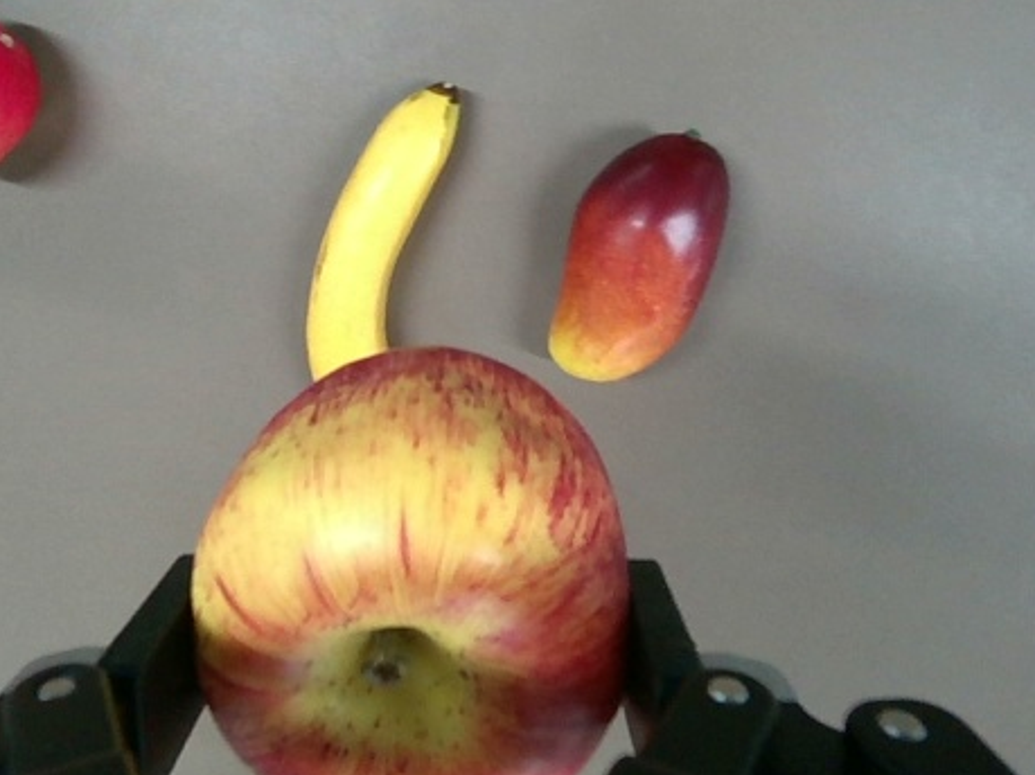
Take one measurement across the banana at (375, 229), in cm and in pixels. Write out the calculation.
Physical size ≈ 3.7 cm
Endpoints: (331, 215), (406, 240)
Size in pixels = √((406 - 331)² + (240 - 215)²) = 79 px
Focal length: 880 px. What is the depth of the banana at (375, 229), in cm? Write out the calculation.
Depth = focal length · physical size / size in pixels = 880 · 3.7 / 79 = 41.2 cm
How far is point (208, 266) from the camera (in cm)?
45.5
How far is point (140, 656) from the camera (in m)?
0.12
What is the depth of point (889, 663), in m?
0.47
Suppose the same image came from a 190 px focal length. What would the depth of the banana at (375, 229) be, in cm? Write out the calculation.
Depth = focal length · physical size / size in pixels = 190 · 3.7 / 79 = 8.9 cm
